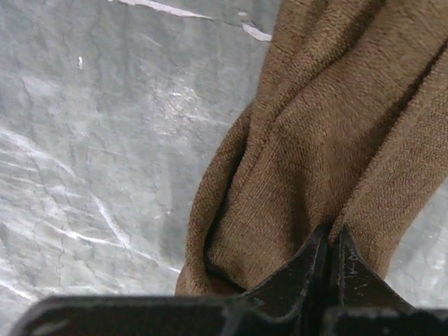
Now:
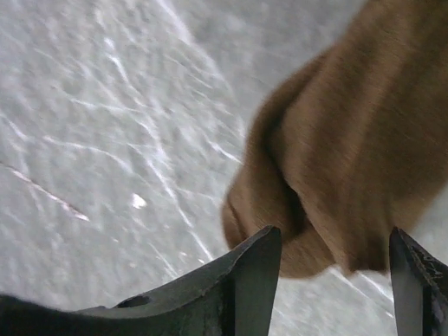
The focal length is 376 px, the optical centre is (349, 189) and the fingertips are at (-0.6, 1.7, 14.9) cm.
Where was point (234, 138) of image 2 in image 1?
[95, 221]
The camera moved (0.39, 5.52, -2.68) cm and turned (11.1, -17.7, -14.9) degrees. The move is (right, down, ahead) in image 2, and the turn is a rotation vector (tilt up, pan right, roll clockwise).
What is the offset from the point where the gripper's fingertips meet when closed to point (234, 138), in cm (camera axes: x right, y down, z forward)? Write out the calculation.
Same point in image 1: (95, 221)
Lens distortion: small
Without the rotation = (95, 221) rotated by (-11.1, 17.7, 14.9) degrees = (227, 241)
Shift in y = 241 - 138 = 103 px
Pixels from centre = 241 - 189 = 52 px
Depth = (focal length * move down - pixels from centre * move ahead) / shift = (376 * 5.52 - 52 * (-2.68)) / 103 = (2075.52 - (-139.36)) / 103 = 2214.88 / 103 = 21.5 cm
Right of the camera = (x - centre x) * depth / focal length = (234 - 349) * 21.5 / 376 = -6.6 cm
Down from the camera = (y - centre y) * depth / focal length = (138 - 189) * 21.5 / 376 = -2.9 cm
From the fingertips = (right, down, depth) - fingertips = (-6.6, -2.9, 21.5) - (-0.6, 1.7, 14.9) = (-6.0, -4.6, 6.6) cm
Would closing now pinch that exact spot? no
